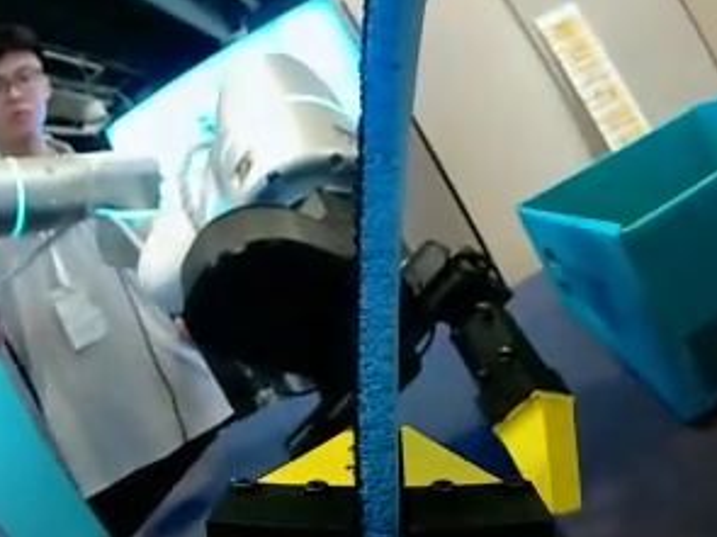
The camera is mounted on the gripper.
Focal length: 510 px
[INFO] the insole @ (x=382, y=132) depth from viewpoint (inches): 2.8
[INFO] closer to camera (the spot at pixel (x=331, y=110) vs the spot at pixel (x=514, y=421)): spot at pixel (x=514, y=421)
[INFO] est. distance the insole @ (x=382, y=132) to the spot at pixel (x=137, y=358) (inches): 38.8
[INFO] estimated depth of the spot at pixel (x=630, y=436) (inches): 12.0
